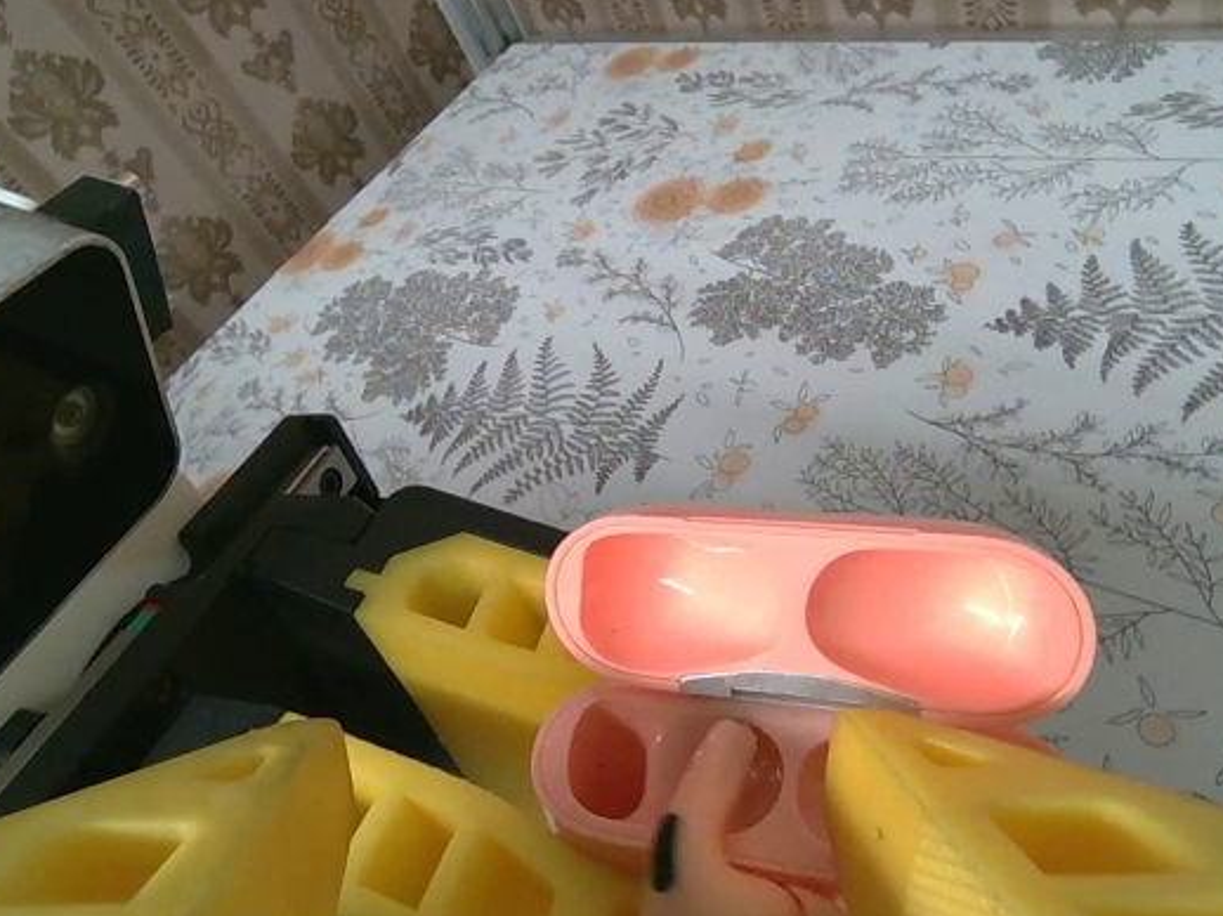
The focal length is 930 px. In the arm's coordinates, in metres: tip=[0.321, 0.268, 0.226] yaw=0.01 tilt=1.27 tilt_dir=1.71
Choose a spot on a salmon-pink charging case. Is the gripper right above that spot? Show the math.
Salmon-pink charging case: pixel (787, 622)
Where the gripper would land: (636, 806)
Error right in the image ~ 0.021 m
Error up in the image ~ 0.015 m
Image right, in the arm's axes = (cos(yaw), sin(yaw)) = (cos(0.01), sin(0.01)) = (1.000, 0.010)
Image up, in the arm's axes = (-sin(yaw), cos(yaw)) = (-0.010, 1.000)
Move = error right * image right + error up * image up = 0.021 * (1.000, 0.010) + 0.015 * (-0.010, 1.000) = (0.021, 0.015) m
Target = tip + move = (0.321, 0.268) + (0.021, 0.015) = (0.342, 0.283) m
Distance to move = sqrt(0.021**2 + 0.015**2) = 0.026 m
Lined up (within 0.02 m)? 0.026 >= 0.02, so no
